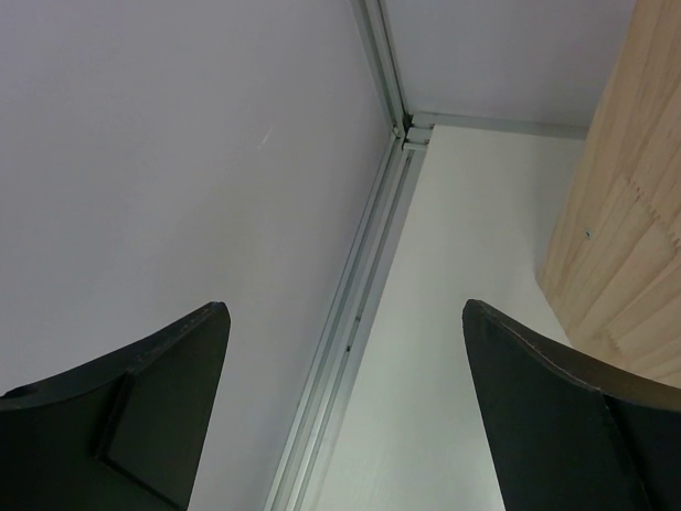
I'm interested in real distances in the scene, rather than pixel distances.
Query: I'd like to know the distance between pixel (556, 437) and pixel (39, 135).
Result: 26.7 cm
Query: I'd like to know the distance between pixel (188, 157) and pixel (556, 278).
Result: 38.1 cm
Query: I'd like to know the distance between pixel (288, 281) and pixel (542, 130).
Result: 41.7 cm
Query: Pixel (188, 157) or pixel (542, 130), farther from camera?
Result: Pixel (542, 130)
